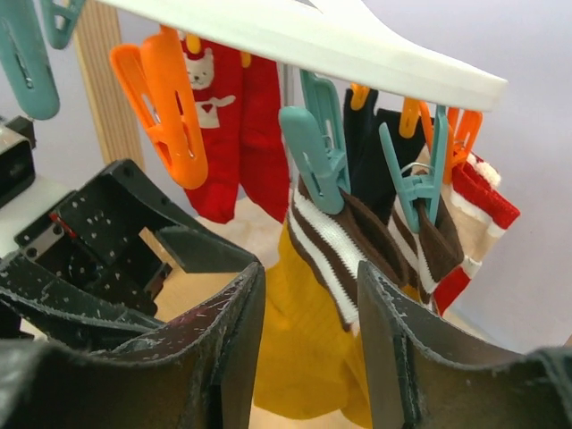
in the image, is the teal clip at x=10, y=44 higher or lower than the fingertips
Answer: higher
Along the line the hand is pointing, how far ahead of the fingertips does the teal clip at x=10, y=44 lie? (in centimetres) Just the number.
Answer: 7.9
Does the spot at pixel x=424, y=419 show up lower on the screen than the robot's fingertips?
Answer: yes
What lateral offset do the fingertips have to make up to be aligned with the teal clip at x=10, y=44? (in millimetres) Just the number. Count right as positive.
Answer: -127
